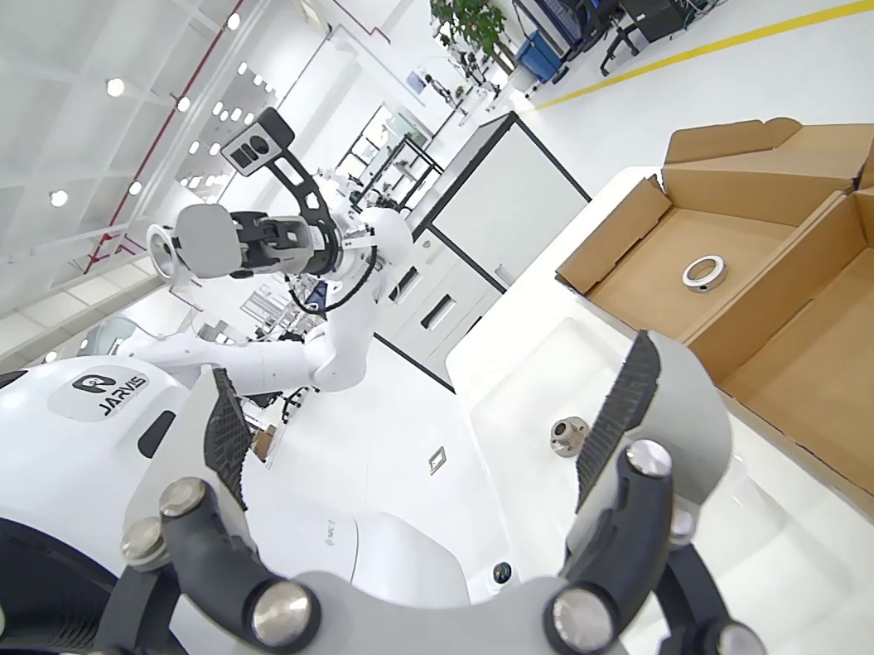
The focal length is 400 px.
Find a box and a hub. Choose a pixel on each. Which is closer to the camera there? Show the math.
Box: at (796, 314), depth ≈ 37.7 cm
Hub: at (568, 432), depth ≈ 49.9 cm
Comparison: 37.7 < 49.9
Closer to the camera: box
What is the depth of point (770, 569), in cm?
28.3
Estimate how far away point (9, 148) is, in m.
3.522
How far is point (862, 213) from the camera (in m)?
0.339
